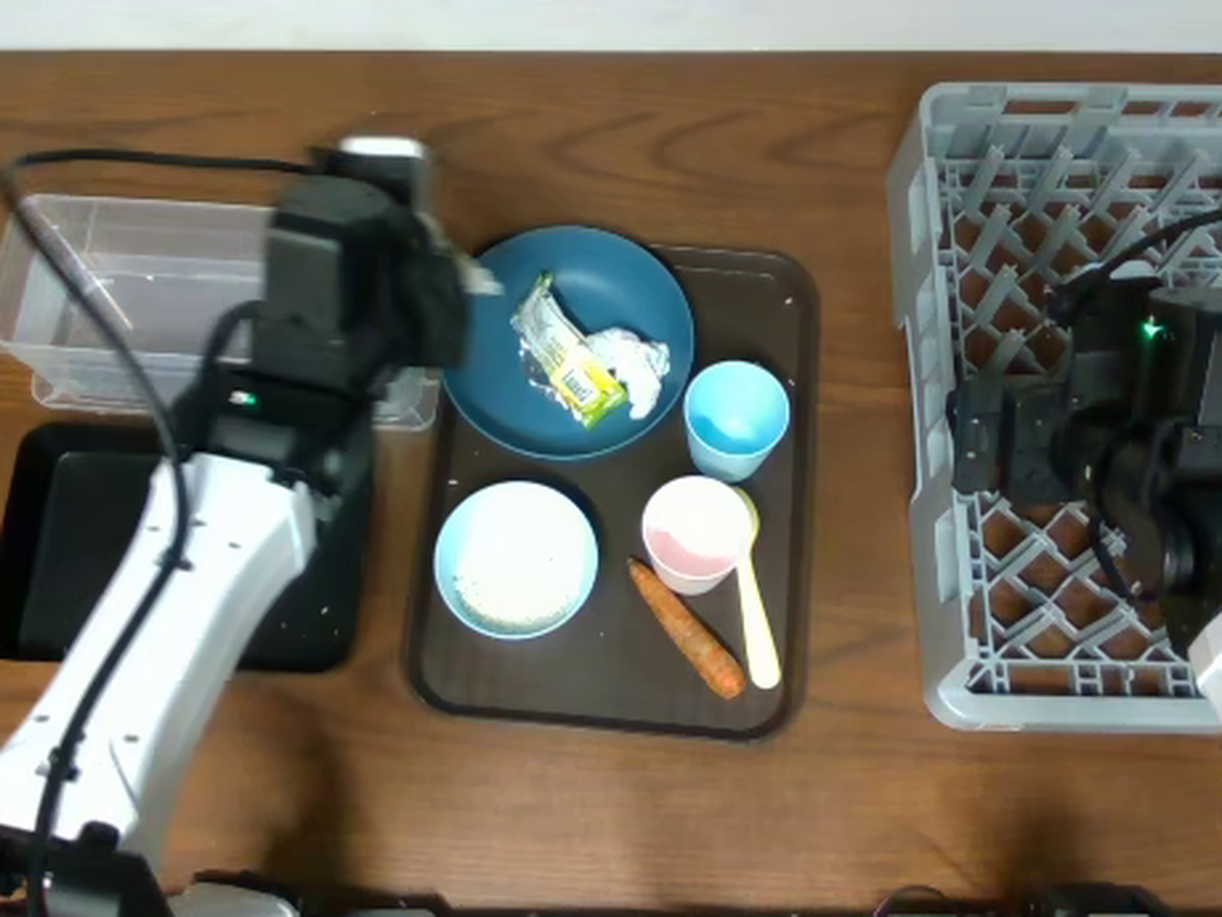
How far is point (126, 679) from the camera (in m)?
0.455
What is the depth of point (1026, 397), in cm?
66.2
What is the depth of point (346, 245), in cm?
56.6
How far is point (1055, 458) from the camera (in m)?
0.667
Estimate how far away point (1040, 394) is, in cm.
66.3
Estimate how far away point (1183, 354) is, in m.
0.556
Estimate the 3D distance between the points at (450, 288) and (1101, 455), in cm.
36.2
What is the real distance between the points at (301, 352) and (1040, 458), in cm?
40.4
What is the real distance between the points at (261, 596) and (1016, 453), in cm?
41.3
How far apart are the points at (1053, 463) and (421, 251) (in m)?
0.375
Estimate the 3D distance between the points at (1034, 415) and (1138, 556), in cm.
14.4
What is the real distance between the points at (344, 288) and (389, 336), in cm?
7.6
